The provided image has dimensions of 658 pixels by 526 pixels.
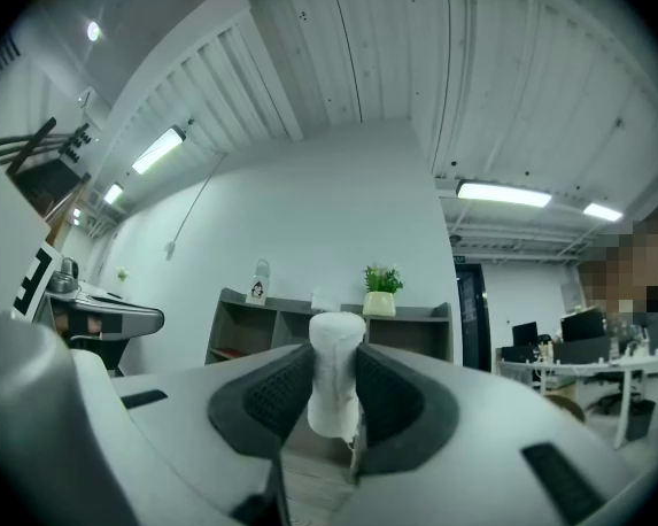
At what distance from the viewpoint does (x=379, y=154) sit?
3.288 feet

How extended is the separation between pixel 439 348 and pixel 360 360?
0.553 meters

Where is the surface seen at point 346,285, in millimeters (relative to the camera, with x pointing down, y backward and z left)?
(90, -691, -69)

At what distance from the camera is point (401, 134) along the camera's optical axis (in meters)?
1.067

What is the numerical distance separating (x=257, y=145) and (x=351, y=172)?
1.256 meters

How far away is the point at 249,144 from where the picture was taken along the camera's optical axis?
1.600 m

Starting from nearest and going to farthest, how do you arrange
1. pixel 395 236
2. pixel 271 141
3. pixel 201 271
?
pixel 395 236
pixel 201 271
pixel 271 141

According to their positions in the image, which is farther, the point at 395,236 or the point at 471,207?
the point at 471,207

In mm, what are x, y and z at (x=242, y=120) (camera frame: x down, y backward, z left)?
(-1425, -1342, 869)

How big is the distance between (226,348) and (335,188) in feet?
3.202

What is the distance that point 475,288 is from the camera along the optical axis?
2.777 m

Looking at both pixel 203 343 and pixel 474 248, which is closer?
pixel 203 343

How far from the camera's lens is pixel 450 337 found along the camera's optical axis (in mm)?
421

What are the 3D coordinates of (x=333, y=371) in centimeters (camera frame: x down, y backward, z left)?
(6.9, -10.0, -0.3)

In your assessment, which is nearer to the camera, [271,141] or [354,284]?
[354,284]

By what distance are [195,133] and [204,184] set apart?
2.396 feet

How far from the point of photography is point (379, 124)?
1.193 m

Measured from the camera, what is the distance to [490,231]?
6.635 feet

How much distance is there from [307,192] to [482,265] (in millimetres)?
3687

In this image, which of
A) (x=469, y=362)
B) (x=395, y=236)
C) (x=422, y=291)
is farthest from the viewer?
(x=469, y=362)

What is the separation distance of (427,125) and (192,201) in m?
2.322

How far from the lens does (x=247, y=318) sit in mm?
730

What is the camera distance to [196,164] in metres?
1.819
